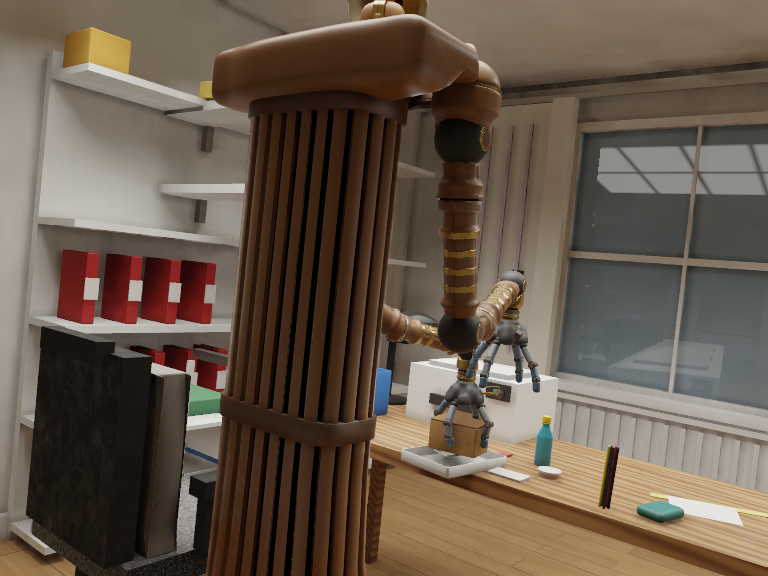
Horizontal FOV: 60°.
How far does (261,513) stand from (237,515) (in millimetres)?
59

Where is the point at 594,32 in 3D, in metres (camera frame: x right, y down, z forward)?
(1.092, -1.325, 3.435)

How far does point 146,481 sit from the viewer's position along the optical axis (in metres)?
1.729

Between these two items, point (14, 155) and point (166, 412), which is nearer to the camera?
point (166, 412)

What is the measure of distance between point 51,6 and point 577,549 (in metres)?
3.585

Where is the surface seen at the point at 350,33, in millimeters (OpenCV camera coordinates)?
(-65, -497, 1293)

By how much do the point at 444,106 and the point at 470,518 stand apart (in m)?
2.848

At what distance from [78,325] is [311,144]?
5.779ft

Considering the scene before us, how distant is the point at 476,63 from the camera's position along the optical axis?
137.9 centimetres

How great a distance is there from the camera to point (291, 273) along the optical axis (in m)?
1.392

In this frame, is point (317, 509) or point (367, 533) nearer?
point (317, 509)

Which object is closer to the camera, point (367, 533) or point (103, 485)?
point (103, 485)

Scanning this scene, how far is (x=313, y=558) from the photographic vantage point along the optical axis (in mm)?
1359

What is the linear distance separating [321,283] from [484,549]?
2.433 metres

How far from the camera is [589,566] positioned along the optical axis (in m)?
3.224

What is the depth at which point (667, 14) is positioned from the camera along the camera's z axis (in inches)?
123.18

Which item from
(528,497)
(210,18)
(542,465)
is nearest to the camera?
(528,497)

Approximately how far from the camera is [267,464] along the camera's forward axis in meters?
1.411

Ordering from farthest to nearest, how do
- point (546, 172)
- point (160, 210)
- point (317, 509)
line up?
point (546, 172)
point (160, 210)
point (317, 509)

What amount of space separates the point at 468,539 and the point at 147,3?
3.111 metres

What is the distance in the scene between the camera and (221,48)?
140.31 inches

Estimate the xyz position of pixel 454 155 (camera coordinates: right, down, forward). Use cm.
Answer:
(15.5, -29.2, 145.9)

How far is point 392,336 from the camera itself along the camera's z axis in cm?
190.5
